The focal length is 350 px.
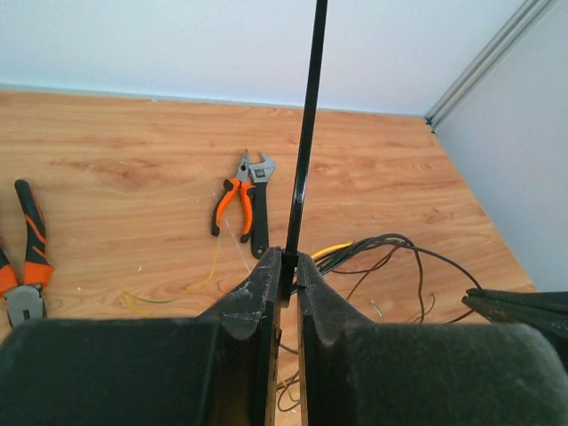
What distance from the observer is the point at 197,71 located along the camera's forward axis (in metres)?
0.57

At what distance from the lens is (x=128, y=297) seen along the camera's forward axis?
384 mm

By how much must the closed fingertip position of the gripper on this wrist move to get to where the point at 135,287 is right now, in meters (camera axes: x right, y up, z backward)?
(-0.175, -0.063, -0.243)

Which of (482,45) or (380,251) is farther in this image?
(482,45)

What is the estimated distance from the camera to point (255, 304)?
3.46 inches

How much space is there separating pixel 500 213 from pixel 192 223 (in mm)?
677

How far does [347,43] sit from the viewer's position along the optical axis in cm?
62.4

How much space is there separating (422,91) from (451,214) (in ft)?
1.03

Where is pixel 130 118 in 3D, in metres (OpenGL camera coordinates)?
(-0.242, 0.148, -0.523)

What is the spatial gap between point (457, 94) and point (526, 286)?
1.511ft

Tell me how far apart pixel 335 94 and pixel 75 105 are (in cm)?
47.2

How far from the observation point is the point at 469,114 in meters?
0.82

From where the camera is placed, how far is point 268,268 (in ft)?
0.39

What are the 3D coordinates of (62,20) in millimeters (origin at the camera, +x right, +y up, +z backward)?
(-296, 255, -446)

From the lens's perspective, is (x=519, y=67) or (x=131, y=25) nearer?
(x=131, y=25)

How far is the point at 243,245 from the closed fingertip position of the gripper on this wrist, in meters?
0.33

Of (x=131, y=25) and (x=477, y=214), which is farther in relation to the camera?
(x=477, y=214)

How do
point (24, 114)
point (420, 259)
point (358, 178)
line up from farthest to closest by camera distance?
1. point (358, 178)
2. point (420, 259)
3. point (24, 114)

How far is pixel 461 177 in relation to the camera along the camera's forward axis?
769 millimetres

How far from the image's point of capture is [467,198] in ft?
2.41

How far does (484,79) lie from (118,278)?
2.753 ft

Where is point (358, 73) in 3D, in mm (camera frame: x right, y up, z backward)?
(138, 287, -692)

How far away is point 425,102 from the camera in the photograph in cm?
84.6

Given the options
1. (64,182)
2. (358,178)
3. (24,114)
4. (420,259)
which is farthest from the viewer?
(358,178)

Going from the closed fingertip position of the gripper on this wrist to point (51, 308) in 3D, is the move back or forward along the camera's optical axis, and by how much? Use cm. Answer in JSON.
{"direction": "forward", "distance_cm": 20.2}

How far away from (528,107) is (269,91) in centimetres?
53.3

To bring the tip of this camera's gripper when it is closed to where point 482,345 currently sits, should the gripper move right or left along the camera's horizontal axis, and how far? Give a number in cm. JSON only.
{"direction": "right", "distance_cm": 1.9}
